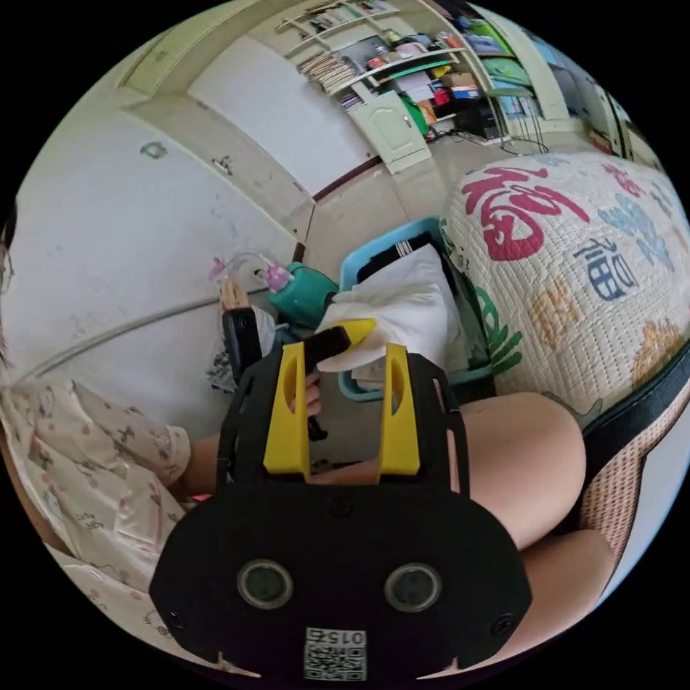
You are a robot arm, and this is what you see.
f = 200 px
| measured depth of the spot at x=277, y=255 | 1565 mm |
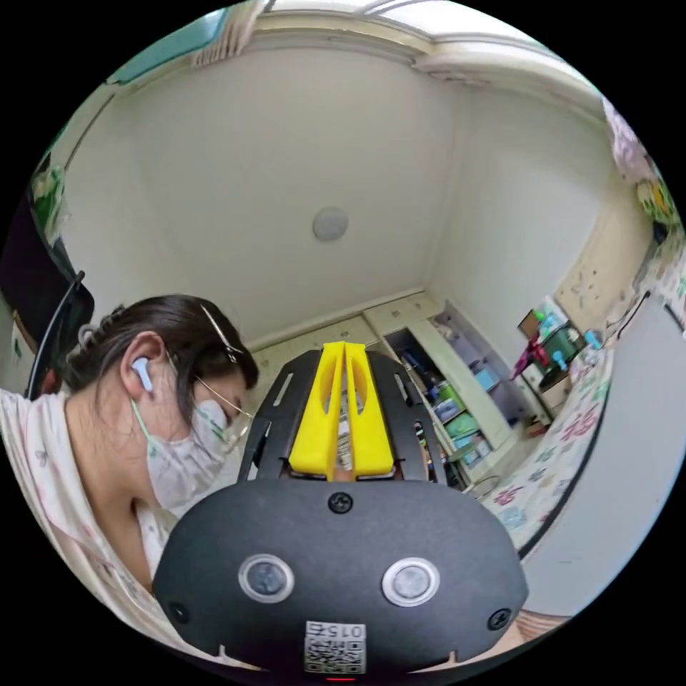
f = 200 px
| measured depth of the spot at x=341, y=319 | 4290 mm |
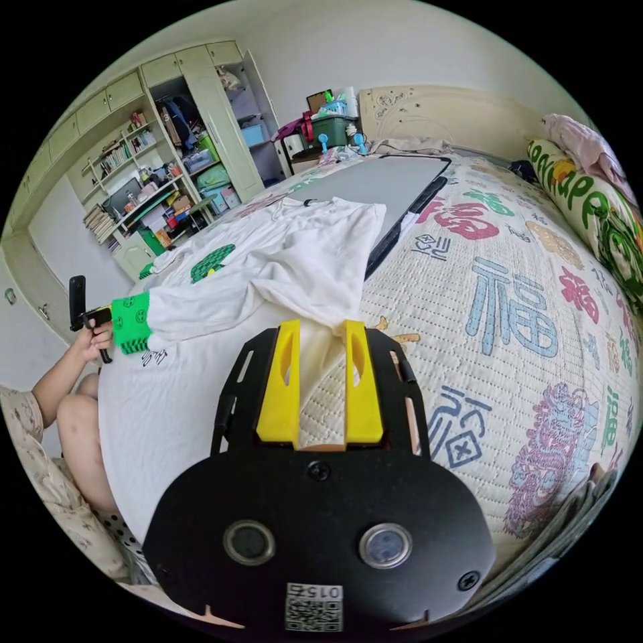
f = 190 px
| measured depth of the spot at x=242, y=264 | 408 mm |
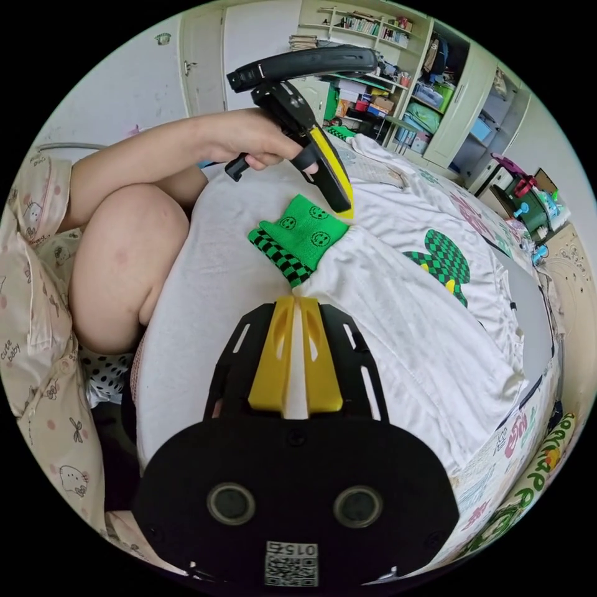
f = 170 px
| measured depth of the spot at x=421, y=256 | 338 mm |
